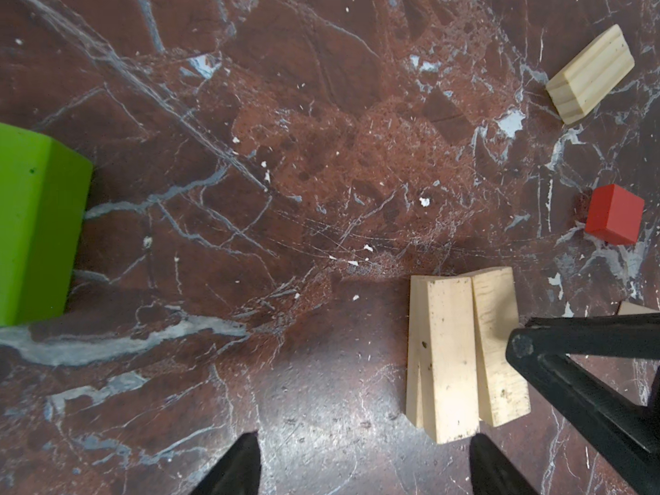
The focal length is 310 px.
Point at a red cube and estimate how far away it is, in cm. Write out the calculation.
Position in the image: (616, 207)
Opposite edges: (589, 209), (641, 219)
Size in pixels = sqrt((641 - 589)**2 + (219 - 209)**2) = 53 px
Real size ~ 3.5 cm
Distance = focal length * real size / size in pixels = 310 * 3.5 / 53 = 20.5 cm
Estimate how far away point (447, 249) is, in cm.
18.4
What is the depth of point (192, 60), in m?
0.142
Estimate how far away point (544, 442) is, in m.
0.210
